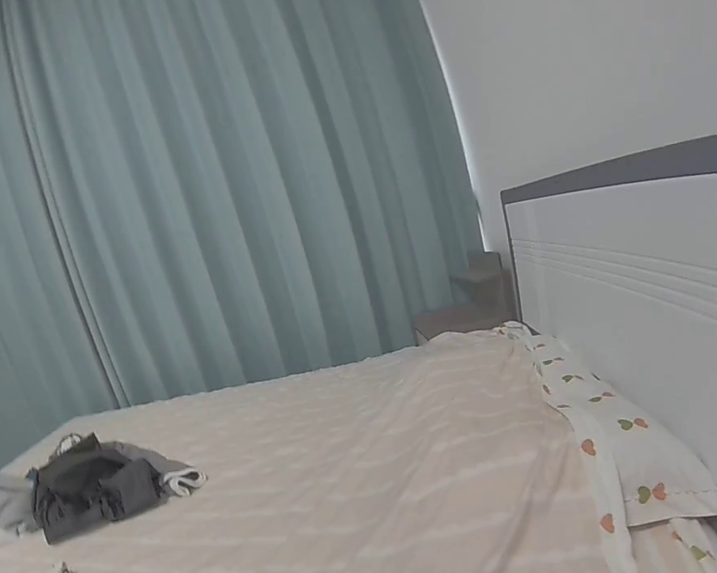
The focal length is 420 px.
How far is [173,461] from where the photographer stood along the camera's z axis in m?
0.880

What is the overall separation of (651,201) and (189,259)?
5.212 ft

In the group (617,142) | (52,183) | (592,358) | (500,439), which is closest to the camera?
(500,439)

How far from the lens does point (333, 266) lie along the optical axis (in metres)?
1.755

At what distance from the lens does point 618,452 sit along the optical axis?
1.583 ft

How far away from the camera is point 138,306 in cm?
171.9

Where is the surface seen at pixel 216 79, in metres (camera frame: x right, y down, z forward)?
(-0.540, -0.868, 1.637)

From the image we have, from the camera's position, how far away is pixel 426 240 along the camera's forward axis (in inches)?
71.19

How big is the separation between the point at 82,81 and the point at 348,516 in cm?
202.8

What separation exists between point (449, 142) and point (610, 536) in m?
1.576

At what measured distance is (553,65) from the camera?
0.820 metres

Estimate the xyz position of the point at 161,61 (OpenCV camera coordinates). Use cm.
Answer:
(-77.6, -99.2, 162.1)

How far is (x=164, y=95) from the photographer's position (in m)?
1.631

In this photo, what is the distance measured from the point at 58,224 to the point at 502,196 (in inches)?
70.84

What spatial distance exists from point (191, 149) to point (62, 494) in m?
1.402

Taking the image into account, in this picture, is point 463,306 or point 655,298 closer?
point 655,298

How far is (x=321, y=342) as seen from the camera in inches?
69.91

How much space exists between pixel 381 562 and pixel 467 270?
1442mm

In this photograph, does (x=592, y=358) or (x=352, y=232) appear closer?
(x=592, y=358)

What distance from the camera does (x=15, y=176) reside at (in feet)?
5.221

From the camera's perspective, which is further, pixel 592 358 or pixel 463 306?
pixel 463 306

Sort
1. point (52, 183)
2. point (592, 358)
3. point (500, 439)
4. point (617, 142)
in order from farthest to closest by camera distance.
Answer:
1. point (52, 183)
2. point (592, 358)
3. point (617, 142)
4. point (500, 439)

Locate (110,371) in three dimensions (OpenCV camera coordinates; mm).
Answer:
(-1151, 355, 1716)
